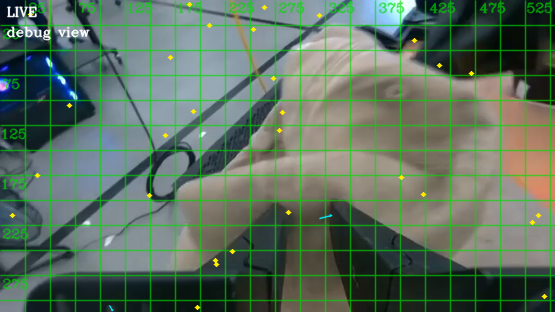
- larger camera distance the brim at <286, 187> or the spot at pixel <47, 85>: the spot at pixel <47, 85>
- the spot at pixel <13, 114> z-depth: 163.2 centimeters
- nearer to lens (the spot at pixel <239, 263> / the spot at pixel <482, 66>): the spot at pixel <239, 263>
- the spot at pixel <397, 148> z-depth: 14.8 centimeters
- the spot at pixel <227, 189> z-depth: 12.5 centimeters
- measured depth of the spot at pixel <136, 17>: 317.0 centimeters
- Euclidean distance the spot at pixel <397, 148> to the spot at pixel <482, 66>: 9.7 centimeters
